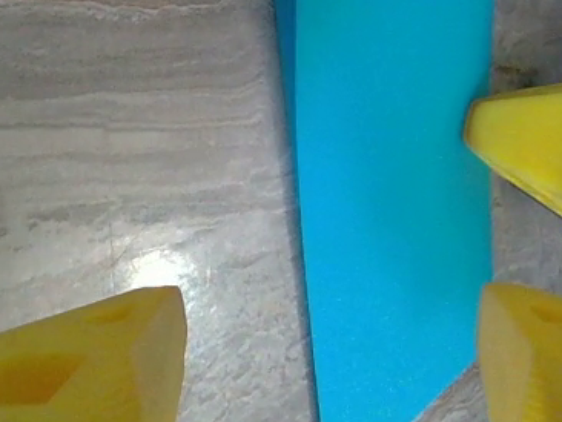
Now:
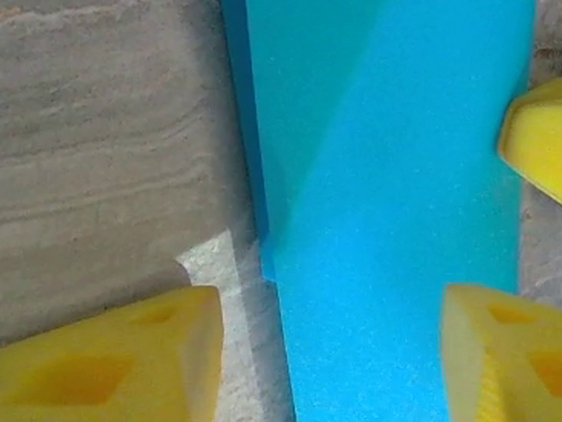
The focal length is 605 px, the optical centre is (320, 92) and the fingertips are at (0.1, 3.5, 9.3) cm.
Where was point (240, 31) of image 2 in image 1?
[286, 27]
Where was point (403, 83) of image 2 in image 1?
[392, 76]
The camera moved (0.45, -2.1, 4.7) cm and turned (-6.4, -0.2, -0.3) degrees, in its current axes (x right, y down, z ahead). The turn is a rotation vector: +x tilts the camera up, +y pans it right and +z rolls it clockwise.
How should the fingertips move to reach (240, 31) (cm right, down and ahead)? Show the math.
In image 1: (286, 27)
Lens distortion: small
With the camera's turn undone = (286, 27) rotated by (6.4, 0.2, 0.3) degrees = (288, -43)
Parallax in y = -43 − 31 = -74 px
Pixels from centre = -43 − 92 = -135 px
Depth = (focal length × move down − pixels from centre × move ahead) ÷ parallax = (605 × (-2.1) − (-135) × 4.7) ÷ (-74) = (-1270.5 − (-634.5)) ÷ (-74) = -636 ÷ (-74) = 8.6 cm
Right of the camera = (x − centre x) × depth ÷ focal length = (240 − 320) × 8.6 ÷ 605 = -1.1 cm
Down from the camera = (y − centre y) × depth ÷ focal length = (31 − 92) × 8.6 ÷ 605 = -0.9 cm
From the fingertips = (right, down, depth) − fingertips = (-1.1, -0.9, 8.6) − (0.1, 3.5, 9.3) = (-1.2, -4.4, -0.7) cm
Would closing now pinch that exact spot? no
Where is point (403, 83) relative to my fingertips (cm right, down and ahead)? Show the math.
In image 1: (392, 76)
Lens distortion: small
With the camera's turn undone = (392, 76) rotated by (6.4, 0.2, 0.3) degrees = (395, 8)
Parallax in y = 8 − 83 = -75 px
Pixels from centre = 8 − 92 = -84 px
Depth = (focal length × move down − pixels from centre × move ahead) ÷ parallax = (605 × (-2.1) − (-84) × 4.7) ÷ (-75) = (-1270.5 − (-394.8)) ÷ (-75) = -875.7 ÷ (-75) = 11.7 cm
Right of the camera = (x − centre x) × depth ÷ focal length = (403 − 320) × 11.7 ÷ 605 = 1.6 cm
Down from the camera = (y − centre y) × depth ÷ focal length = (83 − 92) × 11.7 ÷ 605 = -0.2 cm
From the fingertips = (right, down, depth) − fingertips = (1.6, -0.2, 11.7) − (0.1, 3.5, 9.3) = (1.5, -3.7, 2.4) cm
Would closing now pinch that exact spot? no
